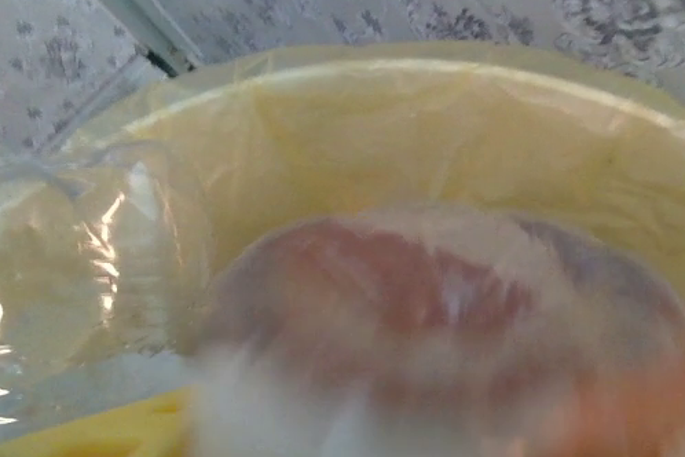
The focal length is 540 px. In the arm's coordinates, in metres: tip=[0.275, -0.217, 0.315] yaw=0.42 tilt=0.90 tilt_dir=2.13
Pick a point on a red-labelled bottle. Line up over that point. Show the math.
Red-labelled bottle: pixel (446, 359)
Going straight down, the gripper lands at: (426, 398)
Error right in the image ≈ 0.007 m
Error up in the image ≈ 0.003 m
Image right, in the arm's axes = (cos(yaw), sin(yaw)) = (cos(0.42), sin(0.42)) = (0.913, 0.408)
Image up, in the arm's axes = (-sin(yaw), cos(yaw)) = (-0.408, 0.913)
Move = error right · image right + error up · image up = 0.007 · (0.913, 0.408) + 0.003 · (-0.408, 0.913) = (0.005, 0.006) m
Goal = tip + move = (0.275, -0.217) + (0.005, 0.006) = (0.280, -0.211) m
Distance to move = √(0.005² + 0.006²) = 0.008 m
Already lined up (within 0.02 m)? 0.008 < 0.02, so yes
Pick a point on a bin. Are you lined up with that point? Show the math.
Bin: pixel (528, 125)
Going straight down, the gripper lands at: (426, 398)
Error right in the image ≈ 0.024 m
Error up in the image ≈ 0.061 m
Image right, in the arm's axes = (cos(yaw), sin(yaw)) = (cos(0.42), sin(0.42)) = (0.913, 0.408)
Image up, in the arm's axes = (-sin(yaw), cos(yaw)) = (-0.408, 0.913)
Move = error right · image right + error up · image up = 0.024 · (0.913, 0.408) + 0.061 · (-0.408, 0.913) = (-0.003, 0.065) m
Goal = tip + move = (0.275, -0.217) + (-0.003, 0.065) = (0.272, -0.152) m
Distance to move = √((-0.003)² + 0.065²) = 0.065 m
Lined up (within 0.02 m)? 0.065 ≥ 0.02, so no
